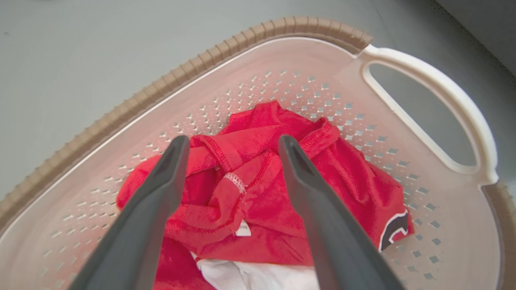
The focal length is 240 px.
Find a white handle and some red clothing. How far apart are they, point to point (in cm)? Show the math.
White handle: at (388, 57), depth ≈ 15.1 cm
Red clothing: at (234, 185), depth ≈ 19.5 cm
Difference in the image plane ≈ 13.7 cm
Depth difference = 19.5 − 15.1 = 4.4 cm
Distance = √(difference in the image plane² + depth difference²) = √(13.7² + 4.4²) = 14.4 cm
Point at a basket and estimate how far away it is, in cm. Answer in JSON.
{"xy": [297, 60], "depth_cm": 19.3}
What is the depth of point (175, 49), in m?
0.33
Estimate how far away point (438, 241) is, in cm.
17.0
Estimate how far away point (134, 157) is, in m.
0.19
